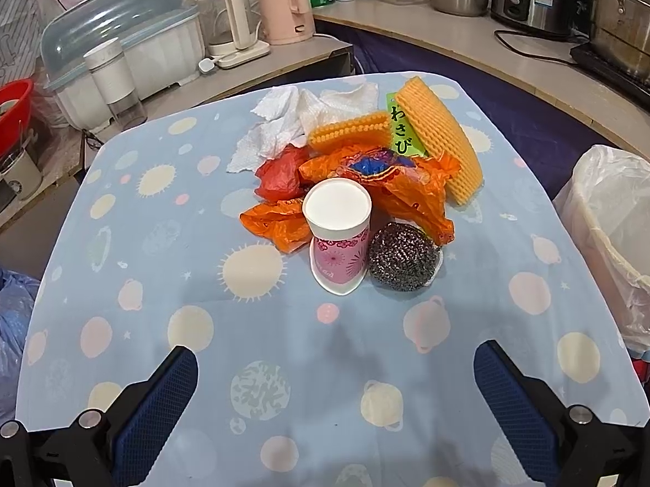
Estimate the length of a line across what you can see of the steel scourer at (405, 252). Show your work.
True size ≈ 5.7 cm
Edge pixels: (391, 289), (416, 226)
Size in the image = √((416 - 391)² + (289 - 226)²) = 68 px
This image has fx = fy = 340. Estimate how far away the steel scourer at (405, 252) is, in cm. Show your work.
Depth = focal length · true size / size in the image = 340 · 5.7 / 68 = 28.5 cm
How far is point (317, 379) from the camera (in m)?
0.257
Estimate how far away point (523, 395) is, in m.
0.074
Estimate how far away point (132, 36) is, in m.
0.532
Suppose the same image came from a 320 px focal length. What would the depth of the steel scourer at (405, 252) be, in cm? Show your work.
Depth = focal length · true size / size in the image = 320 · 5.7 / 68 = 26.8 cm
